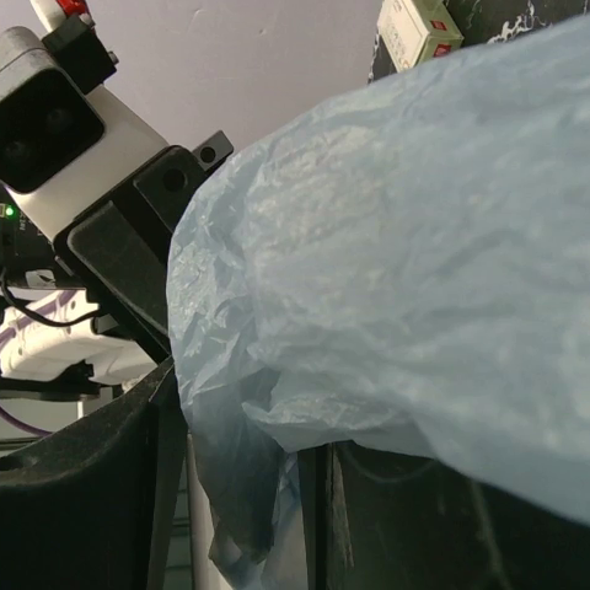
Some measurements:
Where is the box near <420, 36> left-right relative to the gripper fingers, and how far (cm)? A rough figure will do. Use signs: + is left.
-14
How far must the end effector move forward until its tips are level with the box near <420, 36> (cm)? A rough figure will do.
37
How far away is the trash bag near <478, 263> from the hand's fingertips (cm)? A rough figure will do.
9
